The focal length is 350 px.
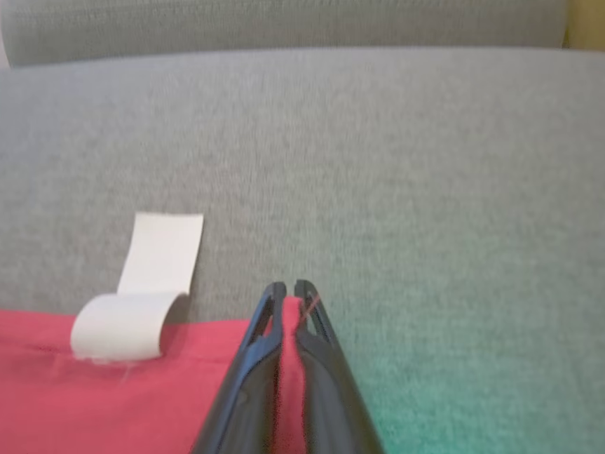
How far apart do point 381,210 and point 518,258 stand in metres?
0.05

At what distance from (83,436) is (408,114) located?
17.3cm

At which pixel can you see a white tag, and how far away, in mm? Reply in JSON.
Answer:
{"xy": [137, 313], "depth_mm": 96}

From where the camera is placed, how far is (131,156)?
150 millimetres

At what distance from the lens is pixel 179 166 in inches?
5.76

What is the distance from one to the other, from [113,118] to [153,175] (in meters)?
0.05

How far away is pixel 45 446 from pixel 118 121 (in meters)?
0.14

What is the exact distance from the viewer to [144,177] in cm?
14.2

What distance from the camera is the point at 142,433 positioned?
0.08 m

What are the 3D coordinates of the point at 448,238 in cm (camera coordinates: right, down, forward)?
(5.2, 0.4, 12.7)

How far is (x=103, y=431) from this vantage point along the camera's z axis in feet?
0.28

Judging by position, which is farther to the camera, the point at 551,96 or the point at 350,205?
the point at 551,96

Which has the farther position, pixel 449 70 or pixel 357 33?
pixel 357 33

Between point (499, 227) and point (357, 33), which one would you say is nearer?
point (499, 227)

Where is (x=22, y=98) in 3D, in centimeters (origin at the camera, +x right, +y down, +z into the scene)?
(-15.0, -6.9, 18.1)

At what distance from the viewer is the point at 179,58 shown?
0.680ft

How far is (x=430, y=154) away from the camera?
15.0cm

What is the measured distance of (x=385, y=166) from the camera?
5.76 inches
